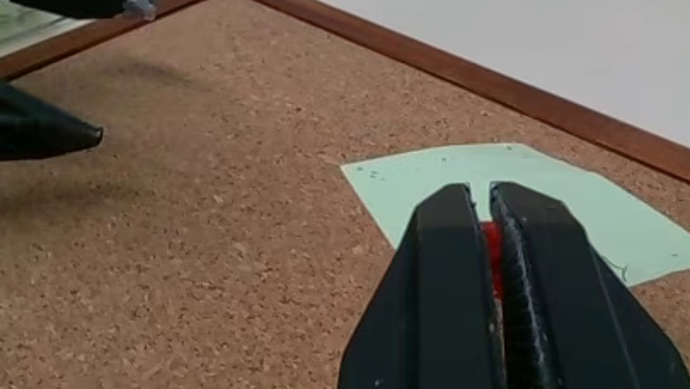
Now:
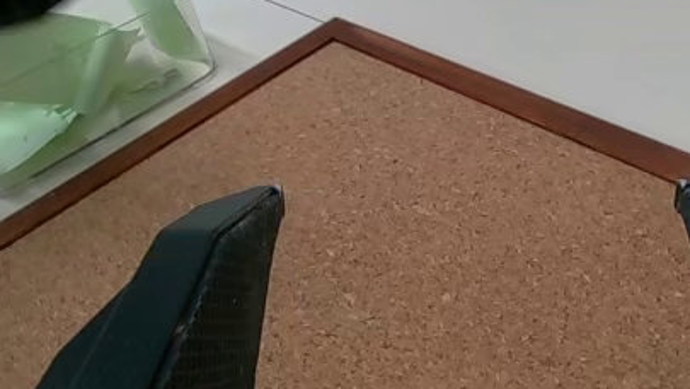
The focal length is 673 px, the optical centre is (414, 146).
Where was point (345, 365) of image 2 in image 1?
[233, 322]
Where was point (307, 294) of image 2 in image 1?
[187, 242]
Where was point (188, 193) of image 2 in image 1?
hidden
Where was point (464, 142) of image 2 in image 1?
[376, 96]
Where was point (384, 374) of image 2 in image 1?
[282, 332]
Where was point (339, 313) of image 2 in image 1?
[227, 263]
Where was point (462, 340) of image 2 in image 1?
hidden
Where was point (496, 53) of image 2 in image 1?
[408, 20]
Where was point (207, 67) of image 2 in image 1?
hidden
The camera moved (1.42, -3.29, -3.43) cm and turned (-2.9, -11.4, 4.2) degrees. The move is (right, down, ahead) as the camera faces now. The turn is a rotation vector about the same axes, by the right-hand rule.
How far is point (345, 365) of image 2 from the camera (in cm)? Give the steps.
Same point in image 1: (233, 322)
Lens distortion: small
With the camera's turn undone = (233, 322) rotated by (2.9, 11.4, -4.2) degrees = (384, 289)
Disparity in y = 289 - 365 = -76 px
Pixels from centre = 289 - 146 = 143 px
Depth = (focal length * move down - pixels from centre * move ahead) / disparity = (673 * (-3.29) - 143 * (-3.43)) / (-76) = (-2214.17 - (-490.49)) / (-76) = -1723.68 / (-76) = 22.7 cm
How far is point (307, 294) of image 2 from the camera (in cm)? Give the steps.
Same point in image 1: (187, 242)
Lens distortion: small
With the camera's turn undone = (187, 242) rotated by (2.9, 11.4, -4.2) degrees = (335, 215)
Disparity in y = 215 - 294 = -79 px
Pixels from centre = 215 - 146 = 69 px
Depth = (focal length * move down - pixels from centre * move ahead) / disparity = (673 * (-3.29) - 69 * (-3.43)) / (-79) = (-2214.17 - (-236.67)) / (-79) = -1977.5 / (-79) = 25.0 cm
